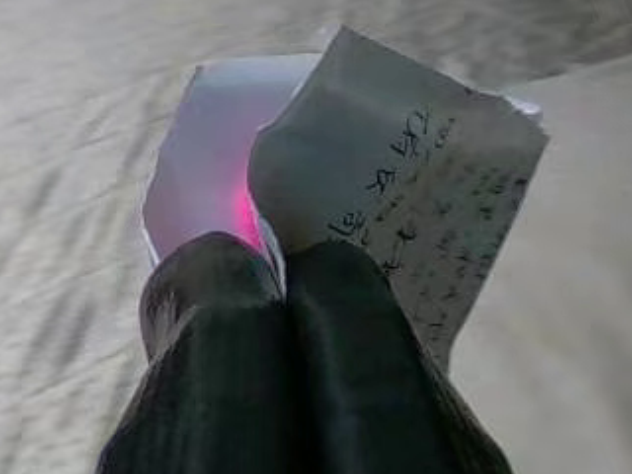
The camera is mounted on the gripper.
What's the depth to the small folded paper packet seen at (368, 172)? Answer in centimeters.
11.9
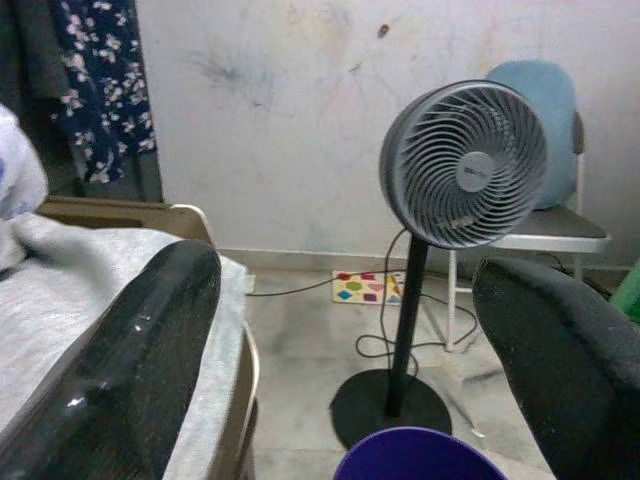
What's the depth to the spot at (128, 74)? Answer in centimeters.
99.5
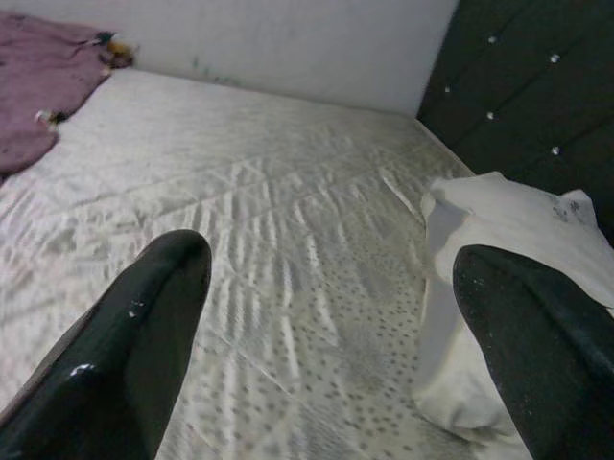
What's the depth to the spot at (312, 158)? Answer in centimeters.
98.0
